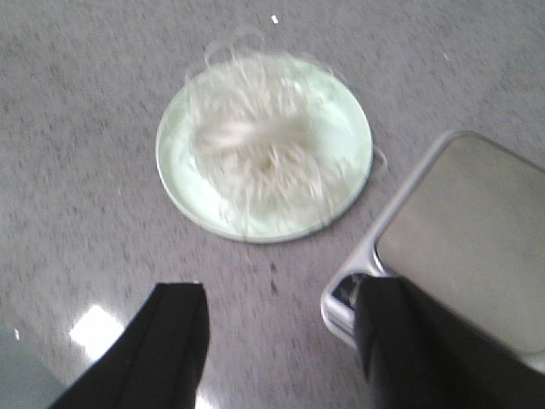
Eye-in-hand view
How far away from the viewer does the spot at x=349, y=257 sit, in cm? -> Roughly 32.8 cm.
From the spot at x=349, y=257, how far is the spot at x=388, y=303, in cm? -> Roughly 22.3 cm in a straight line.
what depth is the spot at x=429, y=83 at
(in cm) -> About 41.6 cm.
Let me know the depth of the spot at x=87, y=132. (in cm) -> Estimated at 39.7 cm.
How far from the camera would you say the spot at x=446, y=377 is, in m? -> Looks like 0.085 m.
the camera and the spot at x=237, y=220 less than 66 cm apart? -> Yes
